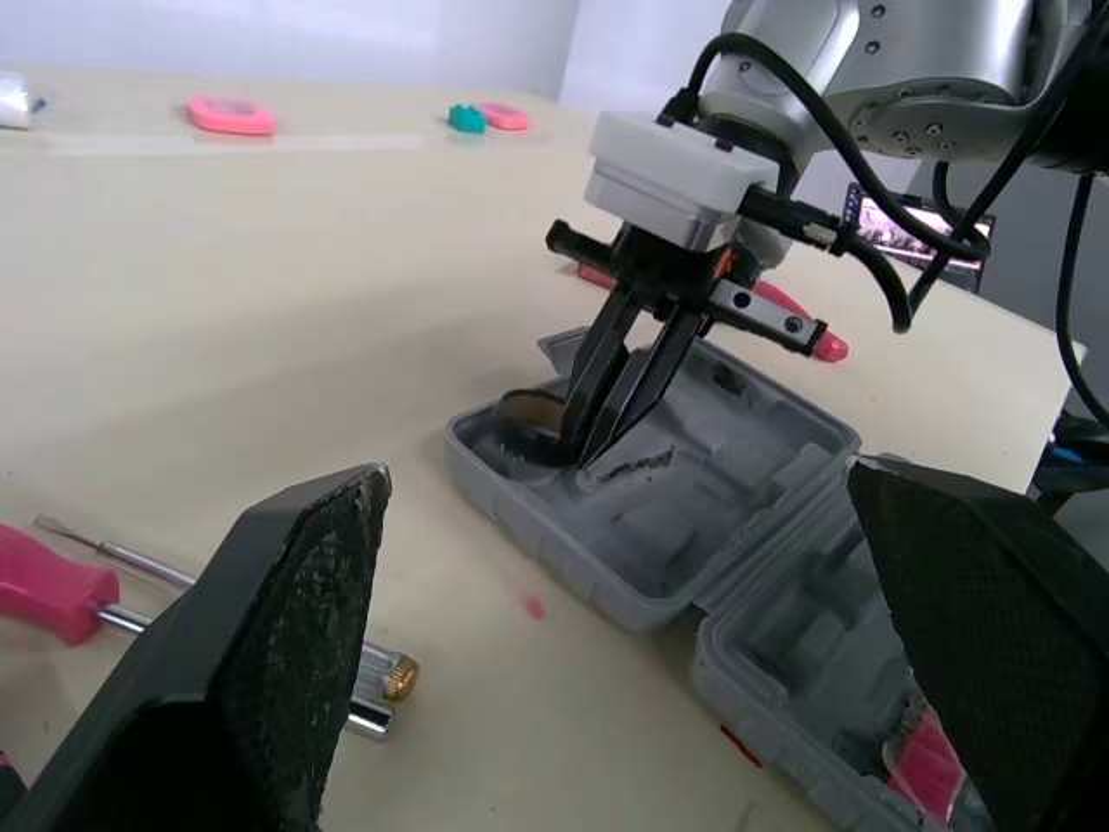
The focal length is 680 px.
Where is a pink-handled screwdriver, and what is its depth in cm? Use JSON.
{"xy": [56, 593], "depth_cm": 18.3}
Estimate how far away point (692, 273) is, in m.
0.23
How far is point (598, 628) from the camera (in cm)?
23.3
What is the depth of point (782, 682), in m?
0.22
